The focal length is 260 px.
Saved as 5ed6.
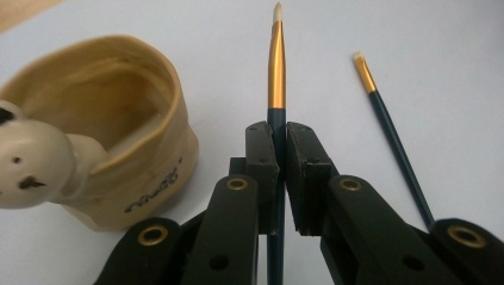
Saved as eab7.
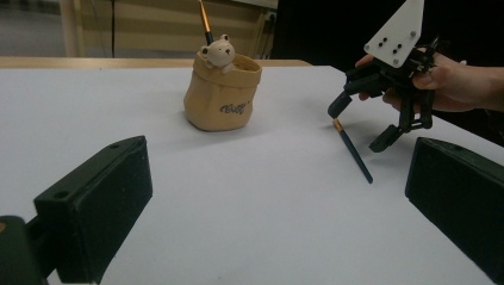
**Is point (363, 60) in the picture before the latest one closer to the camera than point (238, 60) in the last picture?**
yes

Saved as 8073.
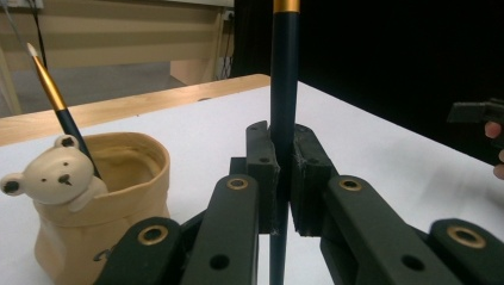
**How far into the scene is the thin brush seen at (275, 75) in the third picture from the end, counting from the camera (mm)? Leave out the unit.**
97

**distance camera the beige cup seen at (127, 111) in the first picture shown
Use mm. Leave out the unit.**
167

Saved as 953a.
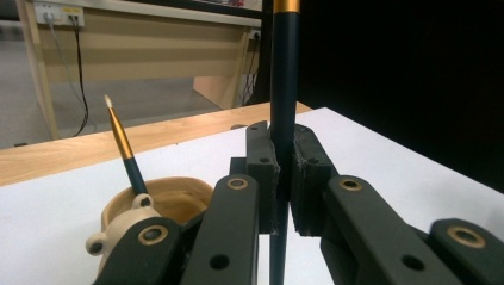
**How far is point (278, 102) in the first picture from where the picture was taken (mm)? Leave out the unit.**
94

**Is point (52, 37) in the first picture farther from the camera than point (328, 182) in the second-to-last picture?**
yes

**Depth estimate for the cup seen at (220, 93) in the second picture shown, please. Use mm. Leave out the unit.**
277

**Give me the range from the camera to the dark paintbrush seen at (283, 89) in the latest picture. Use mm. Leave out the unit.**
89

